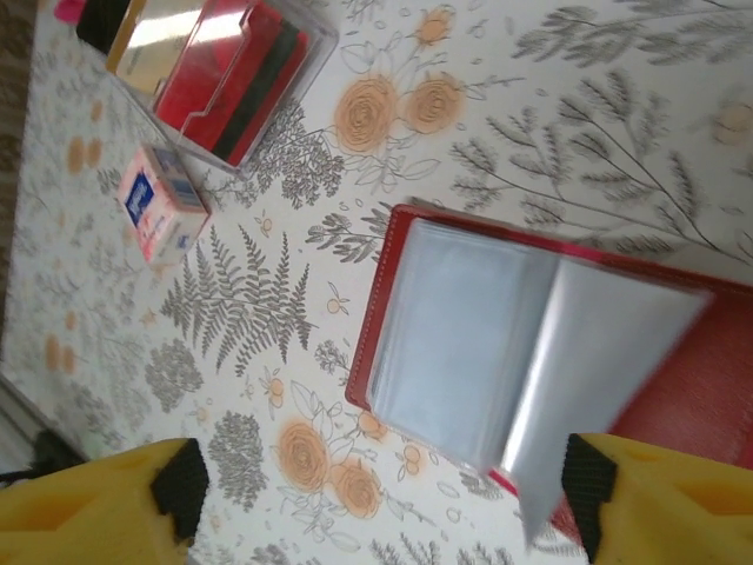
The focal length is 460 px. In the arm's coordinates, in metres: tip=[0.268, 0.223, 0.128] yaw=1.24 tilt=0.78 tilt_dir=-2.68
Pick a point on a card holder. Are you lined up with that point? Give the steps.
Card holder: pixel (471, 341)
Spot straight below the gripper: (539, 388)
Offset right in the image ≈ -0.027 m
Offset up in the image ≈ 0.017 m
Image right, in the arm's axes = (cos(yaw), sin(yaw)) = (cos(1.24), sin(1.24)) = (0.325, 0.946)
Image up, in the arm's axes = (-sin(yaw), cos(yaw)) = (-0.946, 0.325)
Move = offset right * image right + offset up * image up = -0.027 * (0.325, 0.946) + 0.017 * (-0.946, 0.325) = (-0.025, -0.020) m
Target = tip + move = (0.268, 0.223) + (-0.025, -0.020) = (0.243, 0.203) m
Length of the move = sqrt((-0.025)^2 + (-0.020)^2) = 0.032 m
Lined up (within 0.02 m)? 0.032 >= 0.02, so no
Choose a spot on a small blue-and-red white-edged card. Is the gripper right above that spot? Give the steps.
Small blue-and-red white-edged card: pixel (158, 206)
Spot straight below the gripper: (539, 388)
Offset right in the image ≈ -0.240 m
Offset up in the image ≈ 0.106 m
Image right, in the arm's axes = (cos(yaw), sin(yaw)) = (cos(1.24), sin(1.24)) = (0.325, 0.946)
Image up, in the arm's axes = (-sin(yaw), cos(yaw)) = (-0.946, 0.325)
Move = offset right * image right + offset up * image up = -0.240 * (0.325, 0.946) + 0.106 * (-0.946, 0.325) = (-0.178, -0.193) m
Target = tip + move = (0.268, 0.223) + (-0.178, -0.193) = (0.090, 0.030) m
Length of the move = sqrt((-0.178)^2 + (-0.193)^2) = 0.263 m
Lined up (within 0.02 m)? 0.263 >= 0.02, so no
